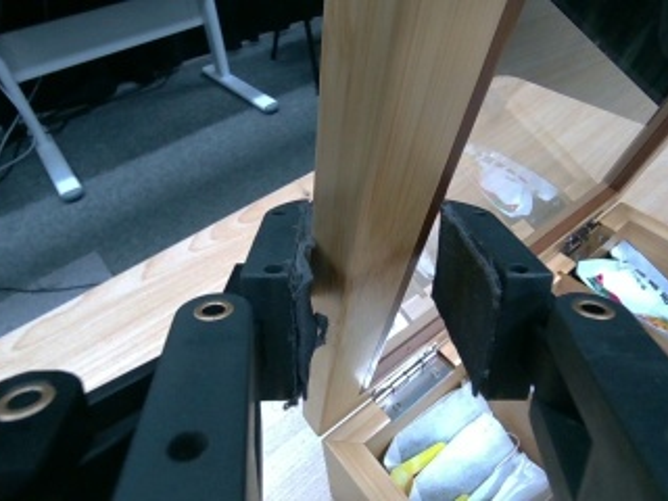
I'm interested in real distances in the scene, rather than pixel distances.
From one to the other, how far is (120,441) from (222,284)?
0.916 feet

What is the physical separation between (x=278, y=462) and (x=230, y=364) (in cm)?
21.2

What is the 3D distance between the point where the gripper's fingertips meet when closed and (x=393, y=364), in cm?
9.8

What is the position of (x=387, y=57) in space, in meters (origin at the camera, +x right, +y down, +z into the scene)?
(0.008, -0.028, 0.065)

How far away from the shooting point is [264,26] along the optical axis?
2.19m

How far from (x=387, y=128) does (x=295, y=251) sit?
0.03m

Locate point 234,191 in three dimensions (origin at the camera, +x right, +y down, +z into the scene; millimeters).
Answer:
(-321, -193, 1478)

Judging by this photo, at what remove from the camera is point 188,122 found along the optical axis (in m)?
1.79

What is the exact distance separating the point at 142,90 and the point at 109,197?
0.73m

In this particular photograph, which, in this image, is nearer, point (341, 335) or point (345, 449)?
point (341, 335)

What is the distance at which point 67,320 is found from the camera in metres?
0.32

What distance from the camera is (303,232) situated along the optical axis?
0.10m

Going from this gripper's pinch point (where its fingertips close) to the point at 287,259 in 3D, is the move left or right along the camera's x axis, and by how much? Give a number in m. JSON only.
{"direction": "left", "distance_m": 0.021}

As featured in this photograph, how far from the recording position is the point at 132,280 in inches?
13.63

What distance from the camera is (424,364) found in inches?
7.98

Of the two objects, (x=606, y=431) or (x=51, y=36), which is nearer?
(x=606, y=431)

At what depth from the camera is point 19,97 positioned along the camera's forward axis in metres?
1.52

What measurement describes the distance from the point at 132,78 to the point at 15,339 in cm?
197.2

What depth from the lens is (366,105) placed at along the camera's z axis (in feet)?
0.24

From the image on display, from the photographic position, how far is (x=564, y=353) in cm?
6.8

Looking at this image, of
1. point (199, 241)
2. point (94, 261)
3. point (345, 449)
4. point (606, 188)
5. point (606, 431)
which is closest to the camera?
point (606, 431)

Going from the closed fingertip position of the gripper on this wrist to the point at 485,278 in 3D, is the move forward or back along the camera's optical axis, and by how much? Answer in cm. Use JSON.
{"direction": "back", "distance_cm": 3.0}

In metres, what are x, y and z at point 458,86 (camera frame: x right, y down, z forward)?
(0.021, -0.027, 0.075)

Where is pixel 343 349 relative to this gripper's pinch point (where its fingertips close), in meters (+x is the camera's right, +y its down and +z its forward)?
(-0.010, 0.028, 0.025)

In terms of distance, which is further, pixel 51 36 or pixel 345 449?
pixel 51 36

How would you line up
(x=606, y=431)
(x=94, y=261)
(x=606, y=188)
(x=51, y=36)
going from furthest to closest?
(x=51, y=36) → (x=94, y=261) → (x=606, y=188) → (x=606, y=431)

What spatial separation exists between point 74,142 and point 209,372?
1.96m
